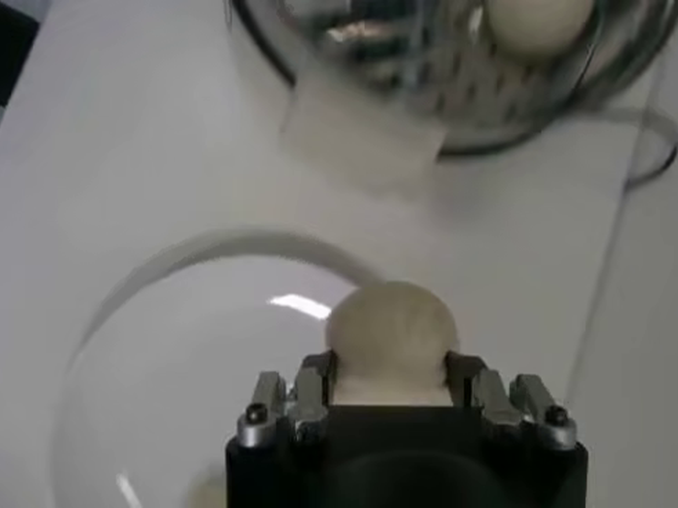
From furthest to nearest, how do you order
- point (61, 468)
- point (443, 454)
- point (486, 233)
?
point (486, 233) > point (61, 468) > point (443, 454)

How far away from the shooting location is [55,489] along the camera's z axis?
39.4cm

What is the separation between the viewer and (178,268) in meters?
0.42

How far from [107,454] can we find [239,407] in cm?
11.6

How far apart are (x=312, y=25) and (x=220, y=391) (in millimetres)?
330

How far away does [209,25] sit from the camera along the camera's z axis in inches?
16.84

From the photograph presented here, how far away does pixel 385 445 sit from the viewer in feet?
0.46

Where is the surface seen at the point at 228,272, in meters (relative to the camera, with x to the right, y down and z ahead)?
(-0.102, 0.017, 0.427)

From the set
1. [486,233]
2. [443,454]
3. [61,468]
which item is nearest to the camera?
[443,454]

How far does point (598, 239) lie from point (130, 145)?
50.8 cm

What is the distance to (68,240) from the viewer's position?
0.41 metres

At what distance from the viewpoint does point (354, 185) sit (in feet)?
1.49

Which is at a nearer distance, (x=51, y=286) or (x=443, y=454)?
(x=443, y=454)

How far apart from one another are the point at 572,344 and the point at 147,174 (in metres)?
0.48

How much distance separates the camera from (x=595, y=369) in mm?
509

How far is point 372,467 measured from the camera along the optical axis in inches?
5.11

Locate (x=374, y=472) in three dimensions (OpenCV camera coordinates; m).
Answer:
(0.010, 0.062, 0.128)

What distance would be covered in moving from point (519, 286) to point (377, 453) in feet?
1.33

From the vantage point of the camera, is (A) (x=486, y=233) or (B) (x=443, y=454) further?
(A) (x=486, y=233)

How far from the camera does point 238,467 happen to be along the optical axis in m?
0.14

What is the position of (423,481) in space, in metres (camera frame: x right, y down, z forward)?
(0.023, 0.063, 0.123)

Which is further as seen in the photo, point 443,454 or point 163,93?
point 163,93

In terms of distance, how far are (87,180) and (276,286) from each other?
189 millimetres
